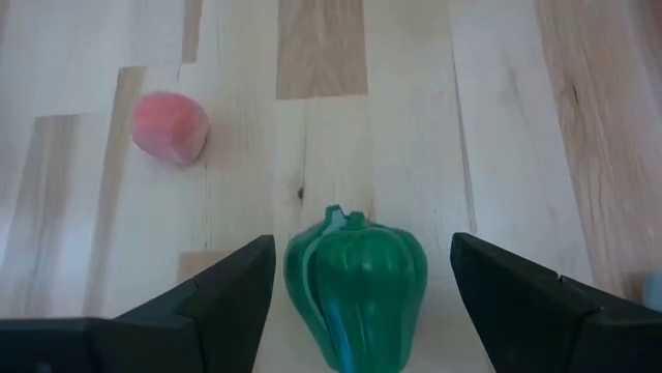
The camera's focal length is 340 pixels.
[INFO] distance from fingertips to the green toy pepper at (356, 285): 13 mm
